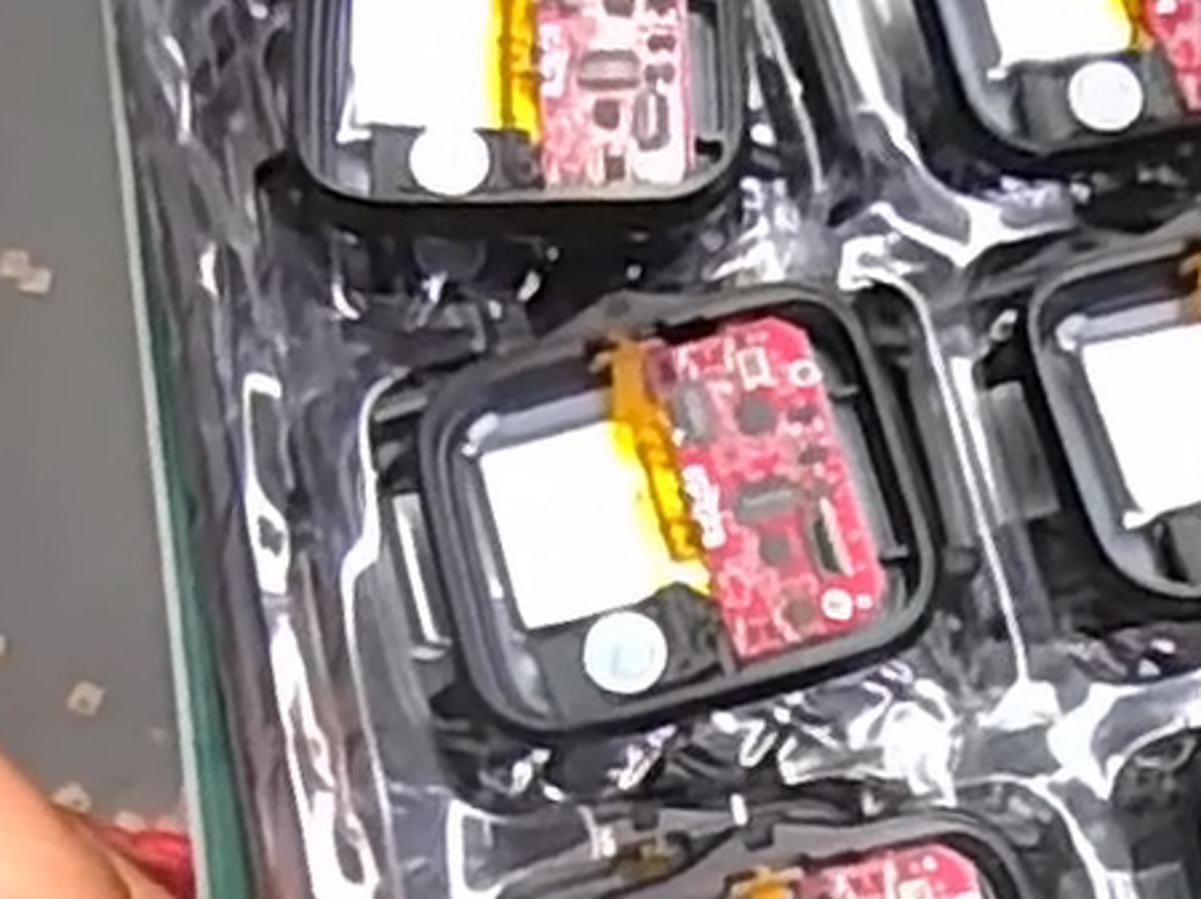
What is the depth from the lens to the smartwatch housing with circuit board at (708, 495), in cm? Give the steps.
Opposite edges: (432, 586), (909, 446)
Real span parallel to the image plane ~ 4.5 cm
Apparent span = sqrt((909 - 432)**2 + (586 - 446)**2) = 497 px
Focal length ~ 1890 px
Depth = focal length * real span / apparent span = 1890 * 4.5 / 497 = 17.1 cm
